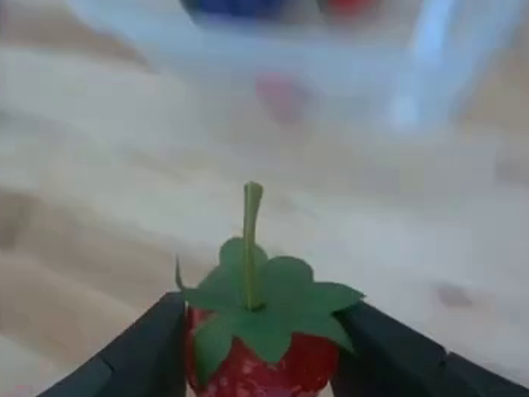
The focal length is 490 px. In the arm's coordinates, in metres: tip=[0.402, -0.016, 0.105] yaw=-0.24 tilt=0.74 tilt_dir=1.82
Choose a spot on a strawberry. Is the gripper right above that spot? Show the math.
Strawberry: at (259, 346)
Where the gripper would land: (257, 308)
Error right in the image: about 0.006 m
Error up in the image: about -0.009 m
Image right, in the arm's axes = (cos(yaw), sin(yaw)) = (cos(-0.24), sin(-0.24)) = (0.971, -0.238)
Image up, in the arm's axes = (-sin(yaw), cos(yaw)) = (0.238, 0.971)
Move = error right * image right + error up * image up = 0.006 * (0.971, -0.238) + (-0.009) * (0.238, 0.971) = (0.004, -0.010) m
Target = tip + move = (0.402, -0.016) + (0.004, -0.010) = (0.406, -0.026) m
Length of the move = sqrt(0.004^2 + (-0.010)^2) = 0.011 m
Lined up (within 0.02 m)? 0.011 < 0.02, so yes
